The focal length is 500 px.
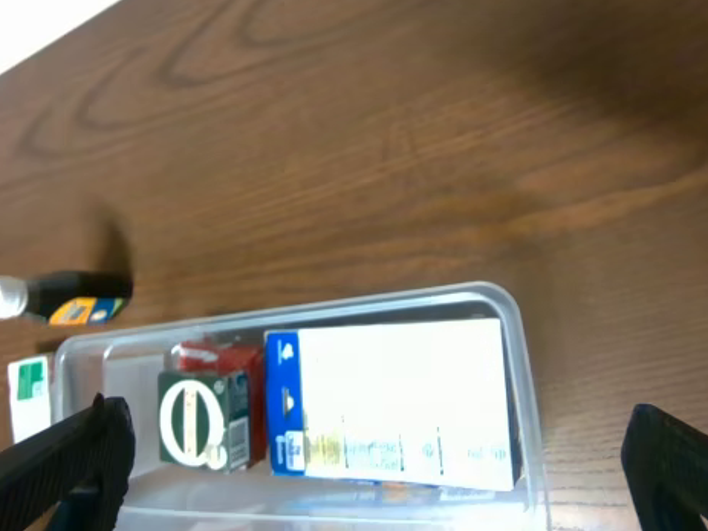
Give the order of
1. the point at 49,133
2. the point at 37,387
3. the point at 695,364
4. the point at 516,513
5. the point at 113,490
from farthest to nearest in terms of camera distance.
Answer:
the point at 49,133
the point at 37,387
the point at 516,513
the point at 695,364
the point at 113,490

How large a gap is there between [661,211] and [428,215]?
147 mm

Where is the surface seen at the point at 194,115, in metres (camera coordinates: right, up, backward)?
(-0.142, 0.134, -0.448)

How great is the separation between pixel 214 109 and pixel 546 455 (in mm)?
378

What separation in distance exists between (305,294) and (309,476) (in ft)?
0.43

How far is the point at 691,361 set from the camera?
0.28m

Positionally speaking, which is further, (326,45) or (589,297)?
(326,45)

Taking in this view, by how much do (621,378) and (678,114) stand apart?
6.50 inches

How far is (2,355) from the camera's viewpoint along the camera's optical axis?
0.53 metres

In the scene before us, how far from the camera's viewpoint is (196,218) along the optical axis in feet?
1.44

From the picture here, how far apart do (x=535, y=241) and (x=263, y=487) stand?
0.908 feet

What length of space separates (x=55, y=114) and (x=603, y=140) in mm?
524

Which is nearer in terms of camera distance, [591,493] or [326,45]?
[591,493]

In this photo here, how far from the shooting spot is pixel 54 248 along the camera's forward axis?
20.16 inches

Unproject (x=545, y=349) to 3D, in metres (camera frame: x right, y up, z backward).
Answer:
(0.123, -0.054, -0.313)

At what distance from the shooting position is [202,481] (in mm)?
416

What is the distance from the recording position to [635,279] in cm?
29.4

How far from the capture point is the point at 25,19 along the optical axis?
1.647 feet

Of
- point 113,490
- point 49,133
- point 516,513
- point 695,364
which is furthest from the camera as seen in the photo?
point 49,133

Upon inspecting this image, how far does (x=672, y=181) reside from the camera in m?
0.29

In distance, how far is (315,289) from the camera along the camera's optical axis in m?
0.39

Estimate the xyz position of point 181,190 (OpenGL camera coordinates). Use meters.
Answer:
(-0.153, 0.067, -0.448)

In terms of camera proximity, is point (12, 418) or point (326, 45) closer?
point (326, 45)
